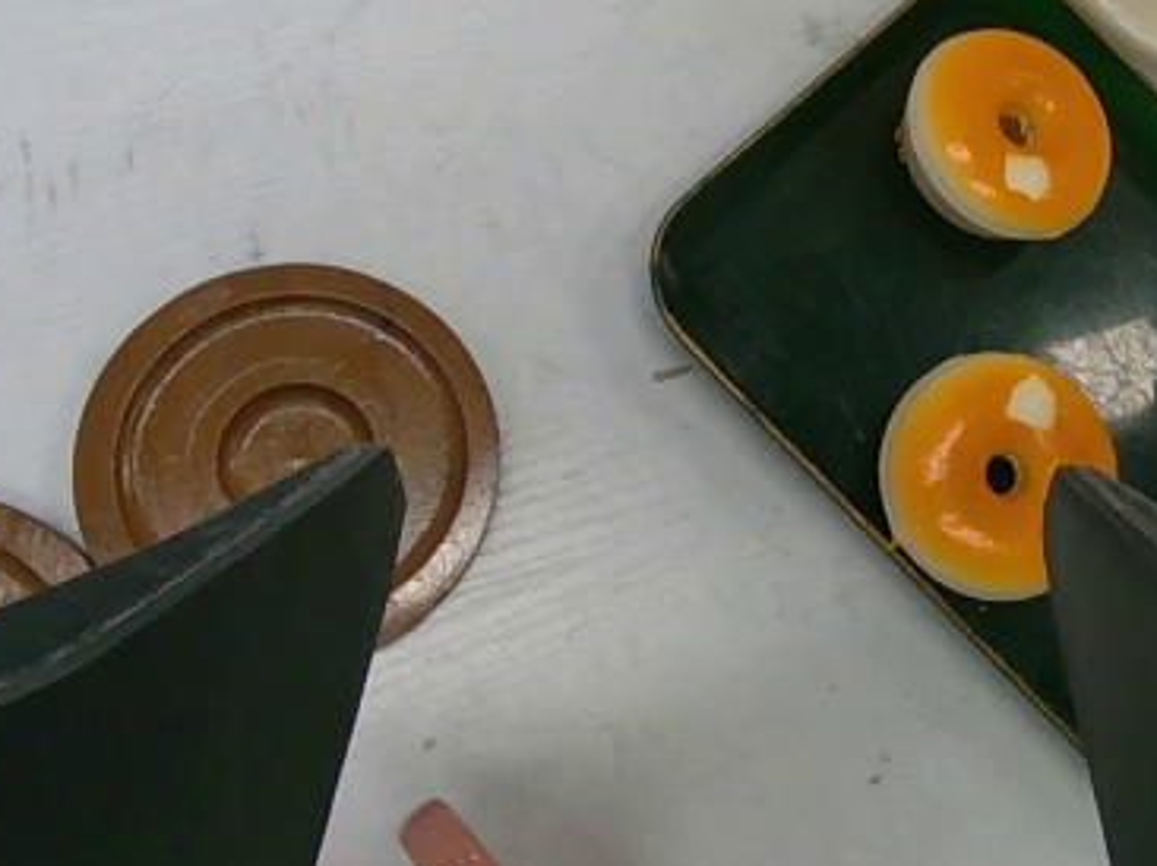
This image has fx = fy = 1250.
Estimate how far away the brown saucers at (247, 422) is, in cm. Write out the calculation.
True size ≈ 11.0 cm
Opposite edges: (95, 378), (496, 494)
Size in the image = √((496 − 95)² + (494 − 378)²) = 417 px
Depth = focal length × true size ÷ size in the image = 1250 × 11.0 ÷ 417 = 33.0 cm
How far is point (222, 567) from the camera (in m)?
0.10
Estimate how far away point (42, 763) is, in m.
0.08
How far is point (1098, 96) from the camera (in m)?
0.42
